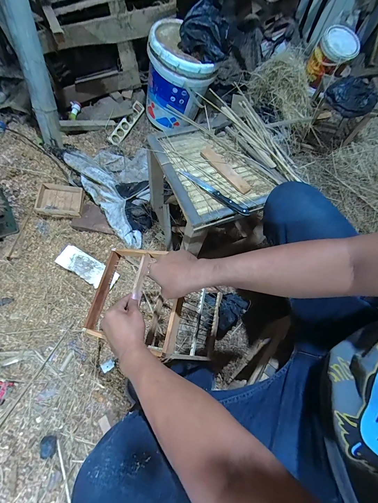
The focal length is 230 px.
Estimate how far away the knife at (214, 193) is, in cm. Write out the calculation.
Opposite edges: (179, 171), (249, 215)
Actual size across the view ≈ 22.5 cm
Size in the image = √((249 − 179)² + (215 − 171)²) = 83 px
Distance from the camera = focal length × actual size ÷ size in the image = 230 × 22.5 ÷ 83 = 62.3 cm
